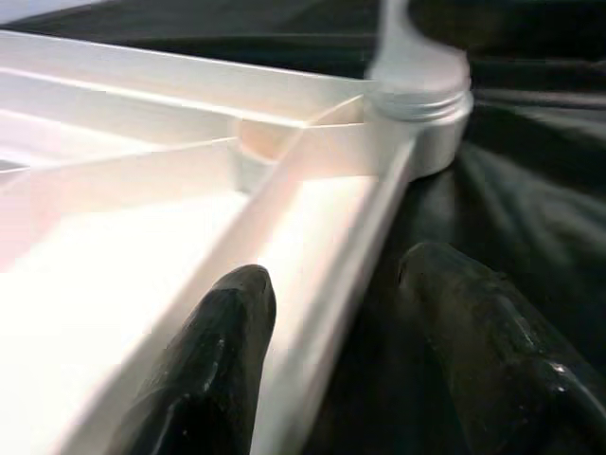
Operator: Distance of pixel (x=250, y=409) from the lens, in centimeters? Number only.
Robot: 7.0
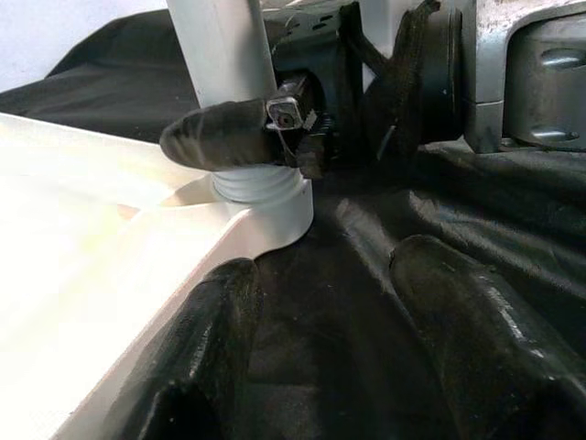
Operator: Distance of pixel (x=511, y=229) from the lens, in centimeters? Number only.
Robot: 16.2
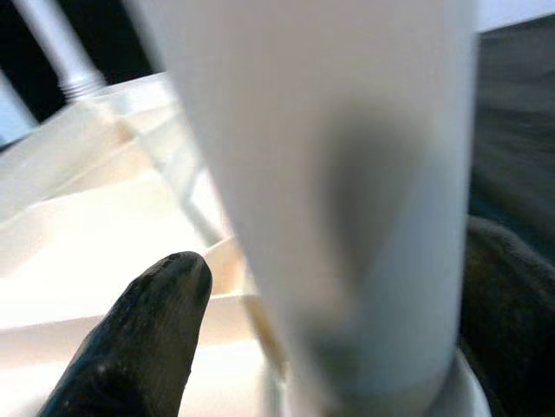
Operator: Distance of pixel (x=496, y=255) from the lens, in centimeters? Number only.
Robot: 6.7
